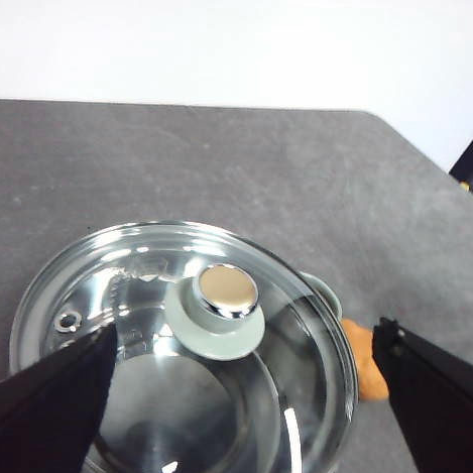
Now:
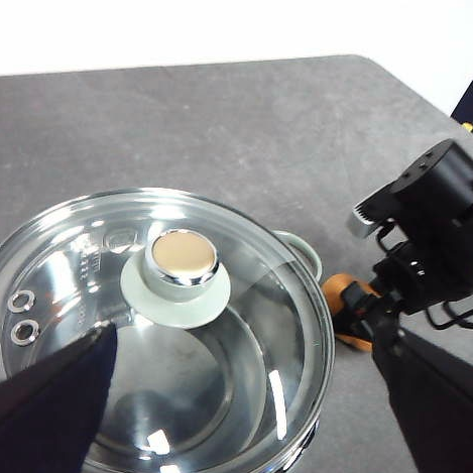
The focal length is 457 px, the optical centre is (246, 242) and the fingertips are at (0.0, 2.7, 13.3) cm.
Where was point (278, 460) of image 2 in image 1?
out of view
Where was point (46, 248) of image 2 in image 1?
[90, 268]
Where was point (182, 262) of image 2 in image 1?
[226, 295]
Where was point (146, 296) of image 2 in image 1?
[186, 323]
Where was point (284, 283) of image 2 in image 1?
[308, 326]
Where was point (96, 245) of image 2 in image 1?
[128, 271]
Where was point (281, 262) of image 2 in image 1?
[306, 305]
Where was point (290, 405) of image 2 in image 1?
[312, 448]
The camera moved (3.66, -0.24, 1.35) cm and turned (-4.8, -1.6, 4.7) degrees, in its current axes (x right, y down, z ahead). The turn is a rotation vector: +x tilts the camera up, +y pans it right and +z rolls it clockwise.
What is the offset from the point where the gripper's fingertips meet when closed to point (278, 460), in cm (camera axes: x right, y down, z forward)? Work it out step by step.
In image 1: out of view, so can't triangulate
Estimated depth ~ 27.1 cm
Right of the camera = (x - centre x) * depth / focal length = (278 - 246) * 27.1 / 457 = 1.9 cm
Down from the camera = (y - centre y) * depth / focal length = (460 - 242) * 27.1 / 457 = 12.9 cm
Offset = (right, down, depth) - fingertips = (1.9, 12.9, 27.1) - (0.0, 2.7, 13.3) = (1.9, 10.2, 13.8) cm
If I closed now, would that point be between the fingertips? no
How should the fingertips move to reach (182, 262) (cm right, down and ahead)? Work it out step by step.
In image 1: (226, 295)
Lens distortion: small
With the camera's turn undone = (226, 295) rotated by (4.8, 1.6, -4.7) degrees = (242, 257)
Shift in x = 242 - 182 = 60 px
Pixels from centre = 242 - 246 = -4 px
Depth = (focal length * move right - pixels from centre * move ahead) / shift = (457 * 3.66 - (-4) * 1.35) / 60 = (1672.62 - (-5.4)) / 60 = 1678.02 / 60 = 28.0 cm
Right of the camera = (x - centre x) * depth / focal length = (182 - 246) * 28.0 / 457 = -3.9 cm
Down from the camera = (y - centre y) * depth / focal length = (262 - 242) * 28.0 / 457 = 1.2 cm
Offset = (right, down, depth) - fingertips = (-3.9, 1.2, 28.0) - (0.0, 2.7, 13.3) = (-3.9, -1.5, 14.7) cm
If I closed now, would that point be between the fingertips? no
